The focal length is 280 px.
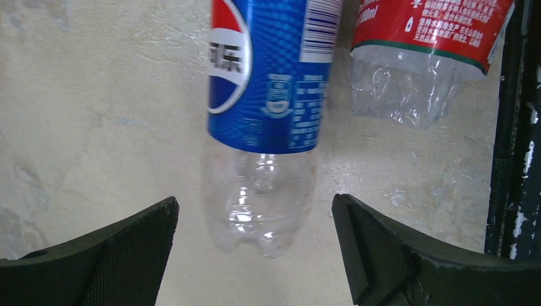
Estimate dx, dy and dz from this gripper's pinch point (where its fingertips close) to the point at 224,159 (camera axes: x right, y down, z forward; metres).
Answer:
(-0.028, -0.021, 0.047)

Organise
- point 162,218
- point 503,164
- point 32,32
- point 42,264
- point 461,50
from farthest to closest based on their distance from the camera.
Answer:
point 32,32 > point 503,164 > point 162,218 > point 461,50 > point 42,264

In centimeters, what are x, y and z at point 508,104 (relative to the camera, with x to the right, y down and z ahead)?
(12.6, -2.7, 14.6)

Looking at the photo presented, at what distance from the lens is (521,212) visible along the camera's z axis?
0.166 metres

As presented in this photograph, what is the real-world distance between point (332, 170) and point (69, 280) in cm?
14.8

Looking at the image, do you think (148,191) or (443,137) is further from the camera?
(148,191)

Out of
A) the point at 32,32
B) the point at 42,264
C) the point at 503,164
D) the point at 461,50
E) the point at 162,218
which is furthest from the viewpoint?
the point at 32,32

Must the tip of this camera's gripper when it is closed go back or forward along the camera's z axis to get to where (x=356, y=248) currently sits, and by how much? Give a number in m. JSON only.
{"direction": "back", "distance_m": 0.035}

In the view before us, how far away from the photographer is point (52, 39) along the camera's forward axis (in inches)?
7.20

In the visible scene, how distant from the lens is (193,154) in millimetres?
199

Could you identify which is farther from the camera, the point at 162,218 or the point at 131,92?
the point at 131,92

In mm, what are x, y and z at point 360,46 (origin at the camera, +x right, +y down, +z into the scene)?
(32, -40, 101)

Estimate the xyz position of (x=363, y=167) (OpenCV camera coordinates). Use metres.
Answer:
(0.058, 0.009, 0.178)

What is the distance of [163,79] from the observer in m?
0.179

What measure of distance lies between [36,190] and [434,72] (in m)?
0.319

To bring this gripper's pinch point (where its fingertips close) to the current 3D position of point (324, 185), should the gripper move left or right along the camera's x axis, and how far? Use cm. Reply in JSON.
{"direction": "right", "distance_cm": 4.2}

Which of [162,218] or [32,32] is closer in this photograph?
[162,218]

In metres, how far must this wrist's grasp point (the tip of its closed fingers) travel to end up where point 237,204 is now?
0.066

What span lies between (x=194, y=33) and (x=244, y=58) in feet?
0.250

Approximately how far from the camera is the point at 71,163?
0.742ft

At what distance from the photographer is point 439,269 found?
0.060m

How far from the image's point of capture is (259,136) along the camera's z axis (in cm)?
11.7

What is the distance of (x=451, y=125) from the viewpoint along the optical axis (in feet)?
0.513

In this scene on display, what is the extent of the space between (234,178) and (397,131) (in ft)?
0.372

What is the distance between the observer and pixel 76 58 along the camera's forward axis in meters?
0.185

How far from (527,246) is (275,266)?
0.569 ft

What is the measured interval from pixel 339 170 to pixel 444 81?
0.315ft
